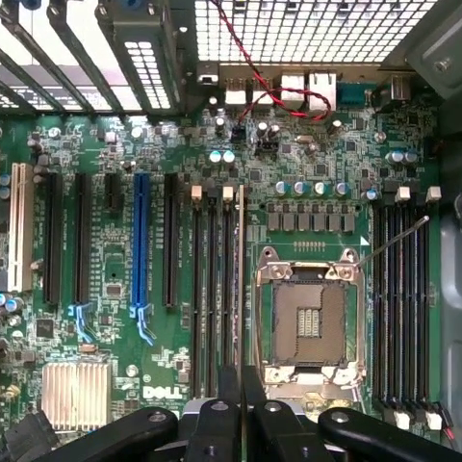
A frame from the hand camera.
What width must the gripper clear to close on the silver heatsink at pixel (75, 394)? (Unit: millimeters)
Approx. 46 millimeters.
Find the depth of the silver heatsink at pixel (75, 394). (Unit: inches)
Approx. 10.1 inches.
